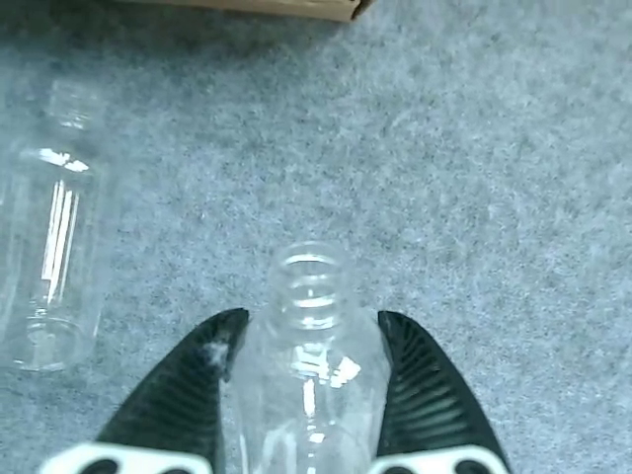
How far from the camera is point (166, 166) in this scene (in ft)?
0.62

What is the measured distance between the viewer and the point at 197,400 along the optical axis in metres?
0.09

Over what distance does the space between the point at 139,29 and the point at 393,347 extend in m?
0.15

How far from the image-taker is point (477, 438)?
0.262 ft

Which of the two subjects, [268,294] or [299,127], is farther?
[268,294]

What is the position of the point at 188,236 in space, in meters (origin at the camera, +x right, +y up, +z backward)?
(-0.062, 0.001, -0.198)

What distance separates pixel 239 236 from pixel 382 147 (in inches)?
2.91

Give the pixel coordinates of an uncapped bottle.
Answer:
(311,366)

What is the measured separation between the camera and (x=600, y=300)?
8.39 inches

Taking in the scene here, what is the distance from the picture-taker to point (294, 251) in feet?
0.66

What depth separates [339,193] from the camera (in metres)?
0.19

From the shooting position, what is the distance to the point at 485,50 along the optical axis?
0.18 metres

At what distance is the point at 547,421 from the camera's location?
23.3cm

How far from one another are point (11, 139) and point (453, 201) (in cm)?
18.8

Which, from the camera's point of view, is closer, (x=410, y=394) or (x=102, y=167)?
(x=410, y=394)

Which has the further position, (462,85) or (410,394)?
(462,85)

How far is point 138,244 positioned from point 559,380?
0.704 feet

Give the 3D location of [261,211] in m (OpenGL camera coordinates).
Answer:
(-0.029, 0.011, -0.196)
